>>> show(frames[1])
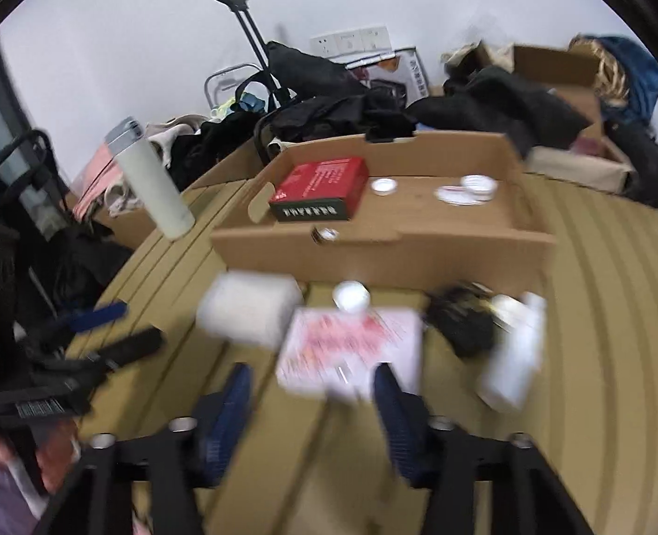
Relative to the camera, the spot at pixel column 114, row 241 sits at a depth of seventy-seven centimetres.
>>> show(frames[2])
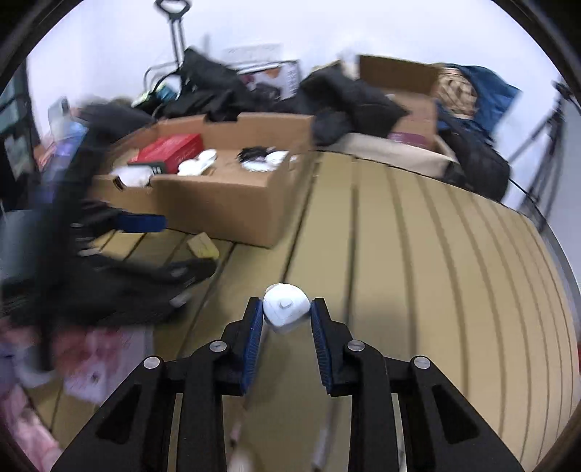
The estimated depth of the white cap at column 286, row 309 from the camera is twelve centimetres.
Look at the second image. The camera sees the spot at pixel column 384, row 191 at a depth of twenty-eight centimetres.
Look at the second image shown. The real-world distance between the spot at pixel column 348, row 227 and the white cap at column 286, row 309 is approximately fourteen centimetres.
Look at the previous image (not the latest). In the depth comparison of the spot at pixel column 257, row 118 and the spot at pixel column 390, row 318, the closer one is the spot at pixel column 390, row 318.
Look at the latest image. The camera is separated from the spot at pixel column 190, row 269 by fifteen centimetres.
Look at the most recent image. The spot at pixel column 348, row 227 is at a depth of twenty-three centimetres.
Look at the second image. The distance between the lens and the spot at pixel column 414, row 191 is twenty-nine centimetres.
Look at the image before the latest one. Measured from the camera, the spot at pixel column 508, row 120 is thirty-four centimetres away.
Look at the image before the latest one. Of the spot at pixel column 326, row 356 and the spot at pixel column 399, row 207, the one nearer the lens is the spot at pixel column 326, row 356.
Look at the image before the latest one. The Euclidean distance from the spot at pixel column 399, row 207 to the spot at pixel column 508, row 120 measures twenty-five centimetres.
